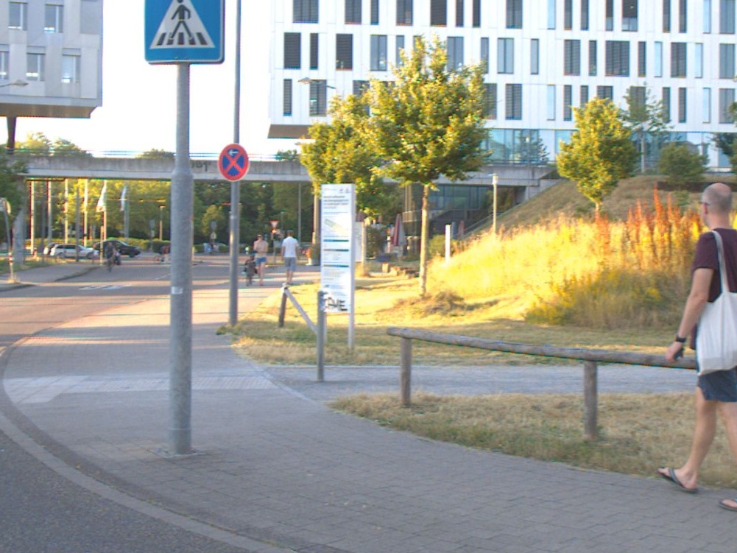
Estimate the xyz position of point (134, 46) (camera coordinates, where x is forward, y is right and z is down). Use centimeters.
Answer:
(857, -170, -159)

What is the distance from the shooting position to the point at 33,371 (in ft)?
47.7

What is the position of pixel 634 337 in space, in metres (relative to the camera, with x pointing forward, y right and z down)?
(18.66, 4.15, 0.91)

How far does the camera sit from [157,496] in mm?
7680

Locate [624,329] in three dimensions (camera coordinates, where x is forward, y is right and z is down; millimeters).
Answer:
(19407, 4166, 822)

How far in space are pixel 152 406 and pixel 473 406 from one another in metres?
3.04

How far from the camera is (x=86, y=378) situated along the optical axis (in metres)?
13.7

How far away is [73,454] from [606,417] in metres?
4.50

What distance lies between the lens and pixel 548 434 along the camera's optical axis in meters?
9.03

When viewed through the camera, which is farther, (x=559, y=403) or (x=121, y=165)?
(x=121, y=165)

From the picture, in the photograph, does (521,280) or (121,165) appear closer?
(521,280)

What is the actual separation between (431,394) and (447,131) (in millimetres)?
12126

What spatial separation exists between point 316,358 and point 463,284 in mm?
14339

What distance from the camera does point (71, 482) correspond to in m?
7.89

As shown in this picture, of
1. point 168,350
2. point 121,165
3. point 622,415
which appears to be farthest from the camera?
point 121,165

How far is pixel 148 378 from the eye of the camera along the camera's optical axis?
13430mm

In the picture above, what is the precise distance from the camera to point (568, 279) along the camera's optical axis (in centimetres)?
2105

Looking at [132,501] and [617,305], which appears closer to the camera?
[132,501]

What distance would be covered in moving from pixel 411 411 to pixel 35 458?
3.23 meters

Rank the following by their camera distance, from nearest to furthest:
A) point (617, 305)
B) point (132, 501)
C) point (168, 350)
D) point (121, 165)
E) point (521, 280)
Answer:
point (132, 501), point (168, 350), point (617, 305), point (521, 280), point (121, 165)

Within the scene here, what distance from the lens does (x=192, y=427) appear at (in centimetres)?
977

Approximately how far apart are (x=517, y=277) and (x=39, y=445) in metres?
20.0

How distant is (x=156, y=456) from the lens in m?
8.86
